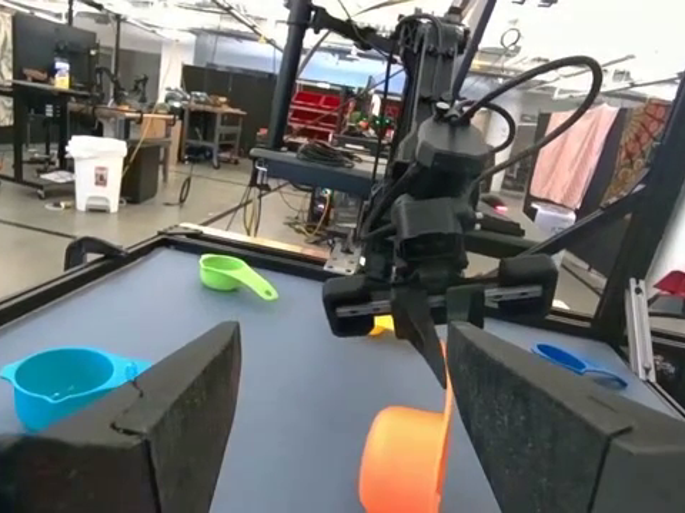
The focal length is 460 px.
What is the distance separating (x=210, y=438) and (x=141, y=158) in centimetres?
474.0

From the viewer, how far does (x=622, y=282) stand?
701mm

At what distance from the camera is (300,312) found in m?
0.606

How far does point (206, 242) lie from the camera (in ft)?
2.583

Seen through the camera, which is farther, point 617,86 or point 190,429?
point 617,86

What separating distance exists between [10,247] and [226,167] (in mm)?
2852

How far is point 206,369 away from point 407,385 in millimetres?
431

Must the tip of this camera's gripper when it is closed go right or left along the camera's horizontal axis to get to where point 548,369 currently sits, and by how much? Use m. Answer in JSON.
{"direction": "right", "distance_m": 0.035}

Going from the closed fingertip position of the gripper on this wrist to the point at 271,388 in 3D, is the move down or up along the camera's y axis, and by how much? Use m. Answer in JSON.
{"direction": "down", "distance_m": 0.103}

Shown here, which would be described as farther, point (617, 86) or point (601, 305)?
point (617, 86)

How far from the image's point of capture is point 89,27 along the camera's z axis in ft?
14.871

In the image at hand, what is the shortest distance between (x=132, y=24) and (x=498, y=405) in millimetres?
5679

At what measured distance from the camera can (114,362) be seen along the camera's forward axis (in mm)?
346

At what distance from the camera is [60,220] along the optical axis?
11.946ft

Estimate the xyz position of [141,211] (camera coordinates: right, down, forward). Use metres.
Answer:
(-1.957, -0.438, 4.354)

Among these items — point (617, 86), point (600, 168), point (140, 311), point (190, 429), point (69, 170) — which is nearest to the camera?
point (190, 429)

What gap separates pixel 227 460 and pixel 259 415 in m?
0.061

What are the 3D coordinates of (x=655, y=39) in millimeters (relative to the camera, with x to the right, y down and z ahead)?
(2449, -1711, 3845)

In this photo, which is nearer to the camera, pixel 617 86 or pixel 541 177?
pixel 541 177

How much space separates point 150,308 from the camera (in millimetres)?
531

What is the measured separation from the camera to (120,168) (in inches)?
155.55

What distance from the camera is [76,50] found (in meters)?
4.099

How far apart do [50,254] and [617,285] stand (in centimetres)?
324.3

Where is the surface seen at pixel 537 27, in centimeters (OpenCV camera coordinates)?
(158.7, -188.1, 393.8)

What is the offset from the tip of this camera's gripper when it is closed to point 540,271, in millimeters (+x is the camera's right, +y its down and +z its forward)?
(149, -9, 255)

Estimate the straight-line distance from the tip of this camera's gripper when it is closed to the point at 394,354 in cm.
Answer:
44.9

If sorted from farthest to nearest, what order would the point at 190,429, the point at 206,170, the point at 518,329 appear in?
the point at 206,170 → the point at 518,329 → the point at 190,429
